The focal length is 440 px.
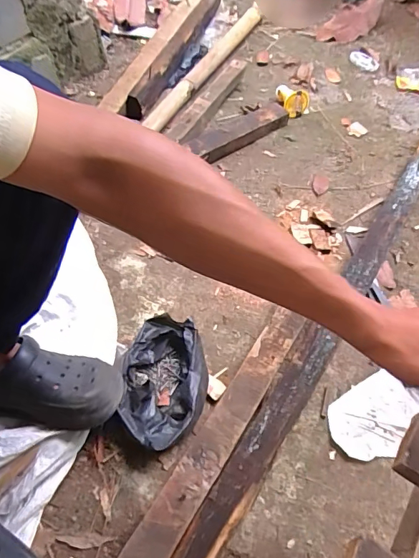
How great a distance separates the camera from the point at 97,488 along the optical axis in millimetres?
667

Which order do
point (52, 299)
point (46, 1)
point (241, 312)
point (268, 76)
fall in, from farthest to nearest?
point (268, 76) → point (46, 1) → point (241, 312) → point (52, 299)

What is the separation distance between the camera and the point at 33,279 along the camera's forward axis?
1.715ft

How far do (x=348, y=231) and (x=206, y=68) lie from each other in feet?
2.159

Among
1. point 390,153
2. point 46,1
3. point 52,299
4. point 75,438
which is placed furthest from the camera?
point 390,153

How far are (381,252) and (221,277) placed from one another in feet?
2.214

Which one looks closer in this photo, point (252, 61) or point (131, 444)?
point (131, 444)

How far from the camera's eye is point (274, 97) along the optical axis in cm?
127.0

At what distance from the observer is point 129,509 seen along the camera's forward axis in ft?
2.146

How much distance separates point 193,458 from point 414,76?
55.38 inches

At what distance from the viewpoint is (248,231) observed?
32.4 centimetres

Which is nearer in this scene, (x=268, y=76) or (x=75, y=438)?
(x=75, y=438)

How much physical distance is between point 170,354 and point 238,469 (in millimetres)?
227

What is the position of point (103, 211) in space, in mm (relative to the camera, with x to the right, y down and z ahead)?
(-77, -49, 317)

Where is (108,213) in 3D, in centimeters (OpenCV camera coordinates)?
(-7.4, -4.7, 31.9)

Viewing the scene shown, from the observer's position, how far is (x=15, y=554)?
55.6 centimetres

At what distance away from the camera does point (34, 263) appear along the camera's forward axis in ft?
1.667

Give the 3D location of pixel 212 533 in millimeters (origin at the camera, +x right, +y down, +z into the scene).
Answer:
(4, 350, 608)

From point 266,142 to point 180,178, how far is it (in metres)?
0.938

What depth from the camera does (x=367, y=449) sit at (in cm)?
73.1

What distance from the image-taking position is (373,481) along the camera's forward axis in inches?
27.79

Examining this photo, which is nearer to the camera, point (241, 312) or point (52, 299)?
point (52, 299)

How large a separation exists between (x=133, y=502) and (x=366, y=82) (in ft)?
4.447
